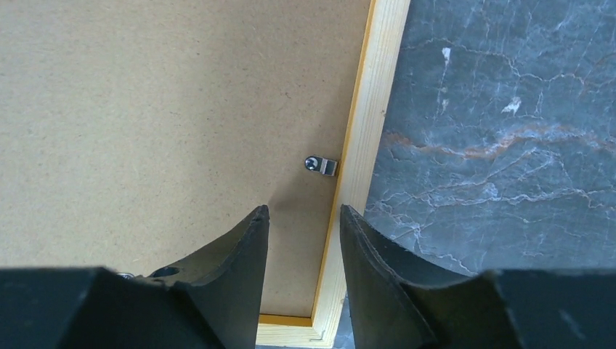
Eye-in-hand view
Range to the surface at (407, 316) in centimeters? Digits only.
Answer: 5.5
How far off is the surface at (413, 265) from the surface at (311, 99) in centimeters? Digits only.
Answer: 9.6
The surface at (413, 265) is it farther from camera than the surface at (281, 199)?
Answer: nope
Give the depth of the surface at (239, 137) relative to the camera. Give it in centimeters. Digits only.
Answer: 15.1
Need to know the nearer one: the surface at (311, 99) or the surface at (356, 259).
Answer: surface at (356, 259)
Estimate how far from the lens the surface at (583, 297) is. Give it in centimeters. Digits only.
Answer: 3.2
